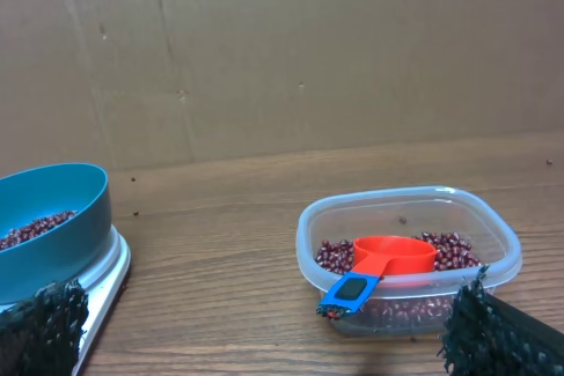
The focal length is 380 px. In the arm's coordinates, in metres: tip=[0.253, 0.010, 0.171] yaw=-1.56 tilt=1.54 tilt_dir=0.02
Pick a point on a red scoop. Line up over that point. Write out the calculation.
Red scoop: pixel (381, 263)
Going straight down, the gripper lands: below the picture
Error right in the picture ≈ 0.062 m
Error up in the picture ≈ 0.133 m
Picture right, in the arm's axes = (cos(yaw), sin(yaw)) = (cos(-1.56), sin(-1.56)) = (0.011, -1.000)
Picture up, in the arm's axes = (-sin(yaw), cos(yaw)) = (1.000, 0.011)
Move = error right × picture right + error up × picture up = 0.062 × (0.011, -1.000) + 0.133 × (1.000, 0.011) = (0.134, -0.061) m
New position = tip + move = (0.253, 0.010) + (0.134, -0.061) = (0.387, -0.051) m
Length of the move = √(0.134² + (-0.061)²) = 0.147 m
Lined up to begin with (within 0.02 m)? 0.147 ≥ 0.02, so no
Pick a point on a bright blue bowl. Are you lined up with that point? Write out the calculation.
Bright blue bowl: pixel (8, 231)
Going straight down, the gripper lands: below the picture
Error right in the picture ≈ -0.305 m
Error up in the picture ≈ 0.256 m
Picture right, in the arm's axes = (cos(yaw), sin(yaw)) = (cos(-1.56), sin(-1.56)) = (0.011, -1.000)
Picture up, in the arm's axes = (-sin(yaw), cos(yaw)) = (1.000, 0.011)
Move = error right × picture right + error up × picture up = -0.305 × (0.011, -1.000) + 0.256 × (1.000, 0.011) = (0.253, 0.308) m
New position = tip + move = (0.253, 0.010) + (0.253, 0.308) = (0.506, 0.318) m
Length of the move = √(0.253² + 0.308²) = 0.399 m
Lined up (within 0.02 m)? 0.399 ≥ 0.02, so no
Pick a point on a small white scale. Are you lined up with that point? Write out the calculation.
Small white scale: pixel (102, 278)
Going straight down, the gripper lands: below the picture
Error right in the picture ≈ -0.182 m
Error up in the picture ≈ 0.198 m
Picture right, in the arm's axes = (cos(yaw), sin(yaw)) = (cos(-1.56), sin(-1.56)) = (0.011, -1.000)
Picture up, in the arm's axes = (-sin(yaw), cos(yaw)) = (1.000, 0.011)
Move = error right × picture right + error up × picture up = -0.182 × (0.011, -1.000) + 0.198 × (1.000, 0.011) = (0.196, 0.184) m
New position = tip + move = (0.253, 0.010) + (0.196, 0.184) = (0.449, 0.194) m
Length of the move = √(0.196² + 0.184²) = 0.269 m
Lined up (within 0.02 m)? 0.269 ≥ 0.02, so no
